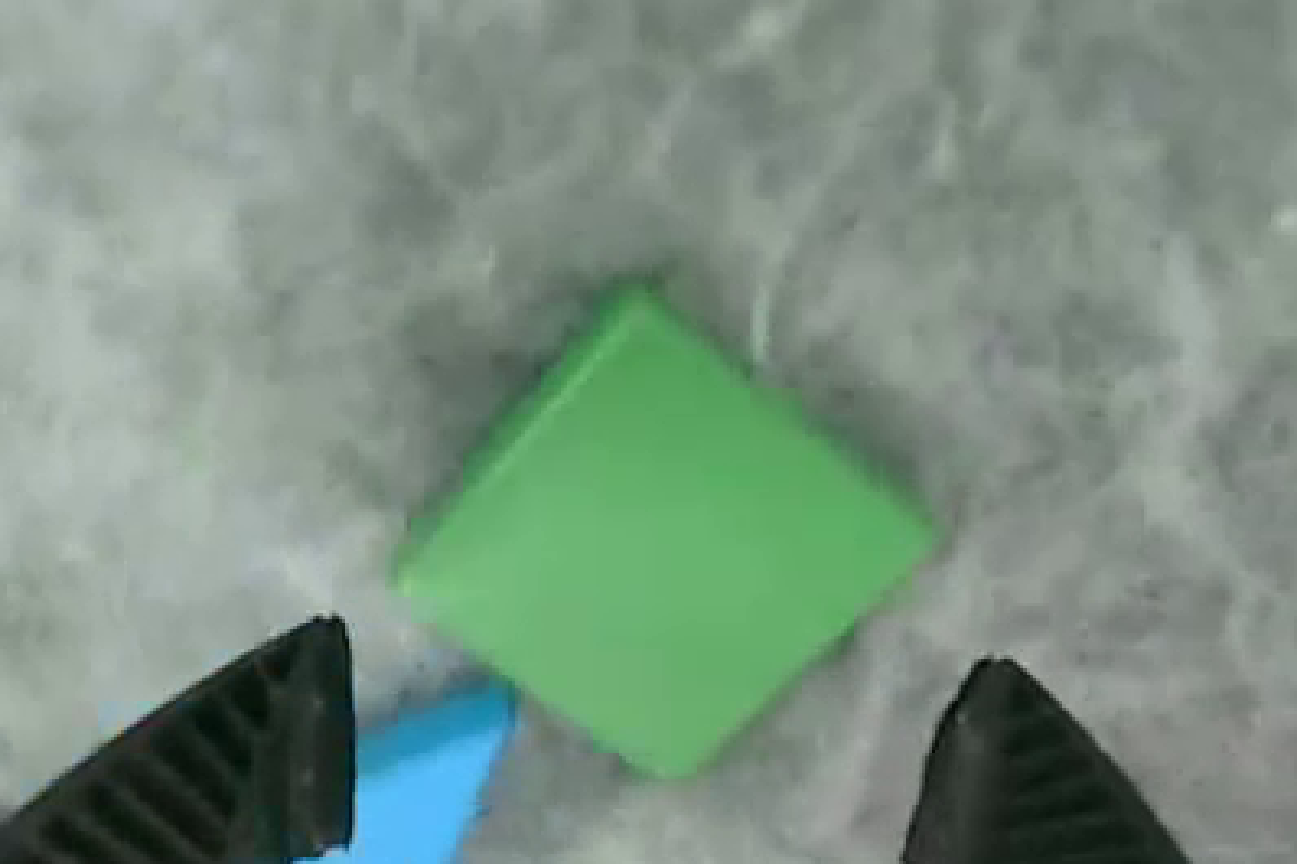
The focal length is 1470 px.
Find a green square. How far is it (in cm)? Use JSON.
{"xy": [656, 539], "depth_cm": 13.1}
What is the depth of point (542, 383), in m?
0.130
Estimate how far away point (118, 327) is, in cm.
13.1
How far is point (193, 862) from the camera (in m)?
0.098
